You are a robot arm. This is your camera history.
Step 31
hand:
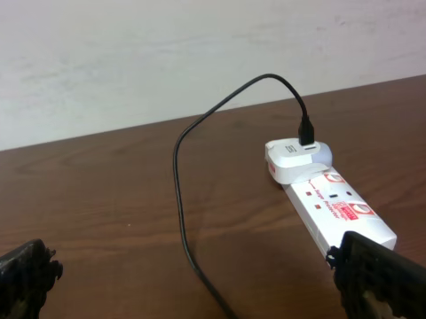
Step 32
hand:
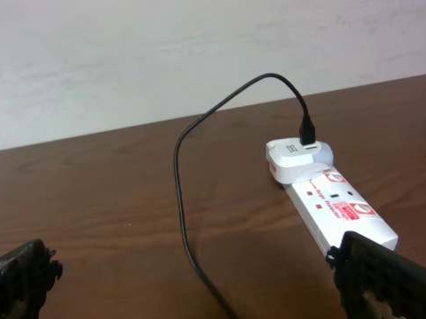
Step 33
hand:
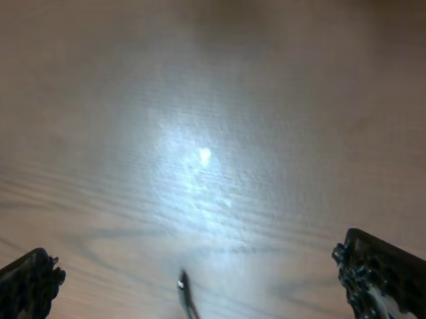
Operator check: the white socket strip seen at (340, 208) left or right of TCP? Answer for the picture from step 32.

right

